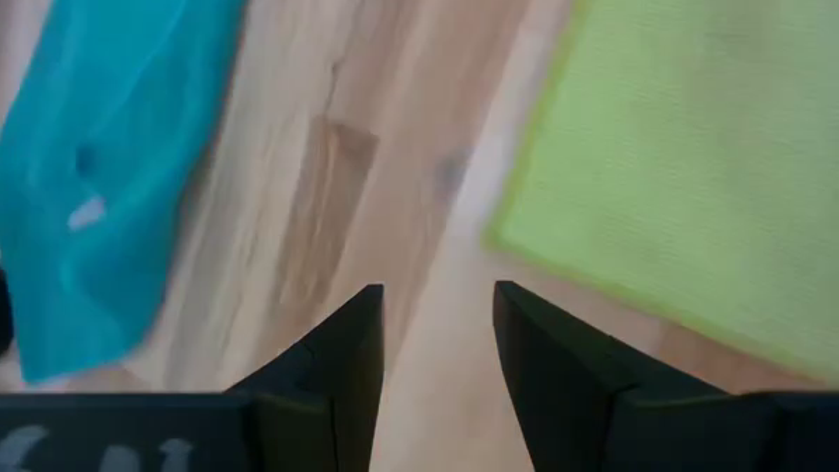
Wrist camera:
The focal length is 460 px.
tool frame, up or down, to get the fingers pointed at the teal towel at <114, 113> up
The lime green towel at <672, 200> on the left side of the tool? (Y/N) N
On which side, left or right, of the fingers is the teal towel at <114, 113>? left
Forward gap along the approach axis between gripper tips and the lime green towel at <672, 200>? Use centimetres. 5.5
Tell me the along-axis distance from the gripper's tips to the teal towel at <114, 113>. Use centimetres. 18.2
